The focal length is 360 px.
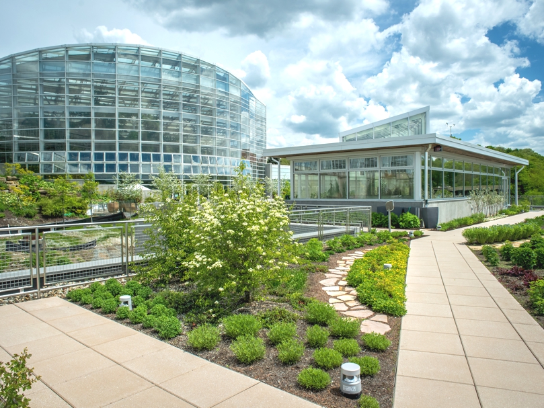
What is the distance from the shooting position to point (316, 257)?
9059mm

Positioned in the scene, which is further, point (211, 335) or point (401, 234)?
point (401, 234)

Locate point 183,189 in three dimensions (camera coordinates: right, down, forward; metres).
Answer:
(-1.83, -0.29, 7.36)

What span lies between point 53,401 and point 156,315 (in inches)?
79.6

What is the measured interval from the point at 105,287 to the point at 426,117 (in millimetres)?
19962

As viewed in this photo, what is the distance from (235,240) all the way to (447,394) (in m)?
3.17

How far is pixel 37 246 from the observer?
6367 millimetres

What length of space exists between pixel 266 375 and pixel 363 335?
4.90ft

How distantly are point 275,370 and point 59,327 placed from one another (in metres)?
3.17

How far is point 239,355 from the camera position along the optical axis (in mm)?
3760

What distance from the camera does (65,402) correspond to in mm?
3029

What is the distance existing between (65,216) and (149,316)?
16443 millimetres

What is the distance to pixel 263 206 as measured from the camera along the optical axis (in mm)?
5628

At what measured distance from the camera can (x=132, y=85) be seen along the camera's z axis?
3664 centimetres

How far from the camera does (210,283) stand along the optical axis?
5220 mm

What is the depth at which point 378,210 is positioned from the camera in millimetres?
18031

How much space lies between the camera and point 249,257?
5428 mm

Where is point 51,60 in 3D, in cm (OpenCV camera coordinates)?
(-2192, -1429, 3532)

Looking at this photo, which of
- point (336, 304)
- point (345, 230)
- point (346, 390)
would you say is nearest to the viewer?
point (346, 390)

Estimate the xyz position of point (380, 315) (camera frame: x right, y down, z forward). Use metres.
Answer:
(1.61, 1.65, 5.35)

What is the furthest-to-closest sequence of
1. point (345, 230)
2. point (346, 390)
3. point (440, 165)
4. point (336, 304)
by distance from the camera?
1. point (440, 165)
2. point (345, 230)
3. point (336, 304)
4. point (346, 390)

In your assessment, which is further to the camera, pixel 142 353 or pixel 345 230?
pixel 345 230

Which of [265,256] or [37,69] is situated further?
[37,69]
